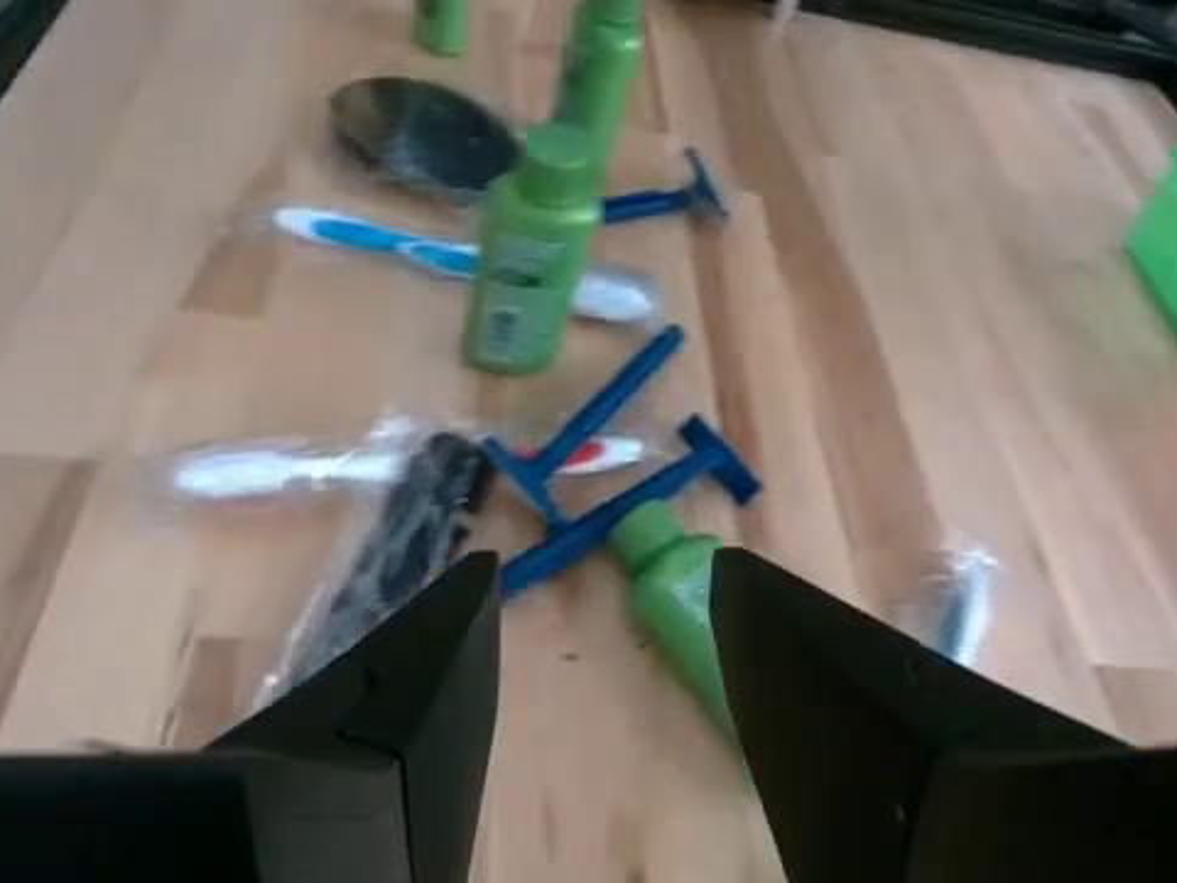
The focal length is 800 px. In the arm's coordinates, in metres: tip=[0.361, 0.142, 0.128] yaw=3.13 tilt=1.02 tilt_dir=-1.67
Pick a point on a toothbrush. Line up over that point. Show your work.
Toothbrush: at (616, 290)
Spot straight below the gripper: (503, 811)
Error right in the image ≈ 0.039 m
Error up in the image ≈ 0.202 m
Image right, in the arm's axes = (cos(yaw), sin(yaw)) = (cos(3.13), sin(3.13)) = (-1.000, 0.012)
Image up, in the arm's axes = (-sin(yaw), cos(yaw)) = (-0.012, -1.000)
Move = error right × image right + error up × image up = 0.039 × (-1.000, 0.012) + 0.202 × (-0.012, -1.000) = (-0.041, -0.202) m
New position = tip + move = (0.361, 0.142) + (-0.041, -0.202) = (0.320, -0.060) m
Length of the move = √((-0.041)² + (-0.202)²) = 0.206 m
Lined up before moving (within 0.02 m)? 0.206 ≥ 0.02, so no
